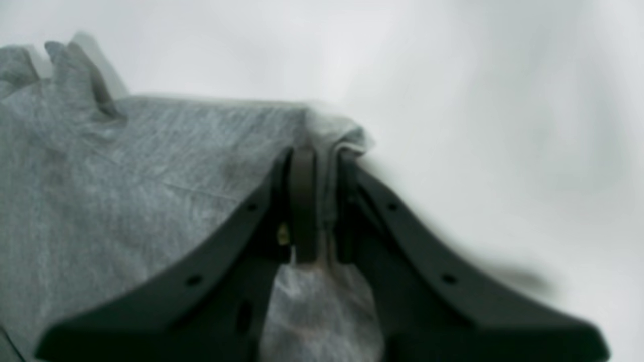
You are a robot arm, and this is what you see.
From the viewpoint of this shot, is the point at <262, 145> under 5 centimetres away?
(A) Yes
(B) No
(B) No
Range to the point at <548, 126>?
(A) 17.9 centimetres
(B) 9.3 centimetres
(B) 9.3 centimetres
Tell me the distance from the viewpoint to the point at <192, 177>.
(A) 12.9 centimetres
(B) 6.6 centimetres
(A) 12.9 centimetres
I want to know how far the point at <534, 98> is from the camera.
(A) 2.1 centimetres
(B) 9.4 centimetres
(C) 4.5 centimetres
(B) 9.4 centimetres
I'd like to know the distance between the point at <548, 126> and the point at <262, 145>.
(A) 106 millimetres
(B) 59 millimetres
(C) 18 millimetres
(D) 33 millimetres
(A) 106 millimetres
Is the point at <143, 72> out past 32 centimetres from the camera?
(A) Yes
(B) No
(B) No
